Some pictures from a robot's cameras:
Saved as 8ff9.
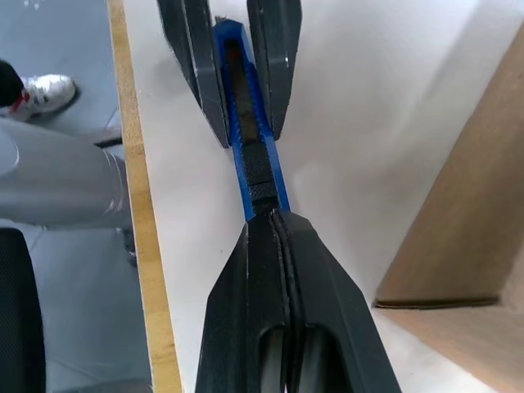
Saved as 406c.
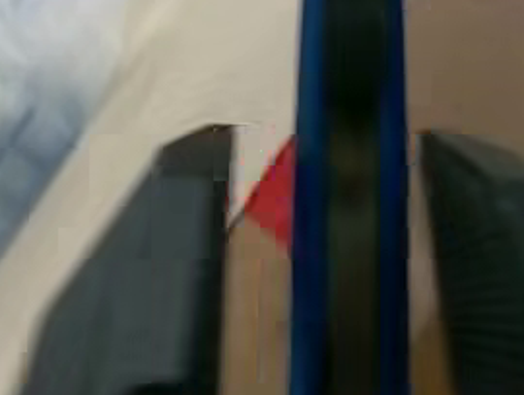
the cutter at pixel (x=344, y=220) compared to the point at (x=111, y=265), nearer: the point at (x=111, y=265)
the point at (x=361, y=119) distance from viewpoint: 9.4cm
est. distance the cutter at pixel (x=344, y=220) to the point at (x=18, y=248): 51.7cm
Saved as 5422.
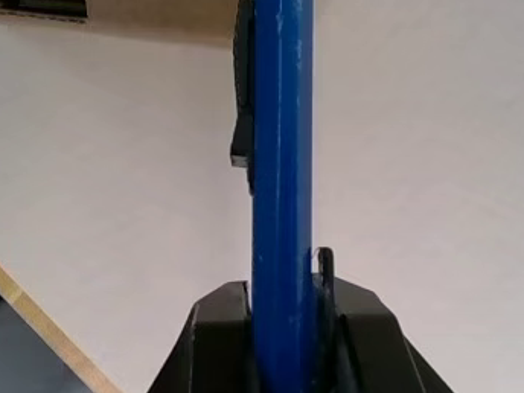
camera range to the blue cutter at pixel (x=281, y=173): 7.1cm
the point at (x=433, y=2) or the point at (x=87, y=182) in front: the point at (x=433, y=2)
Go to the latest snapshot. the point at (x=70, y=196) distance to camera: 17.8cm
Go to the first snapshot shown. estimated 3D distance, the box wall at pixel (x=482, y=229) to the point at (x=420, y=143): 4.9cm
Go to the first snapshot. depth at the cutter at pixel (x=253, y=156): 10.6cm
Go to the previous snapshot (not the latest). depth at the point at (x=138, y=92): 60.2cm
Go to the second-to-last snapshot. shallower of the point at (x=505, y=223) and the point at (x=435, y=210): the point at (x=505, y=223)
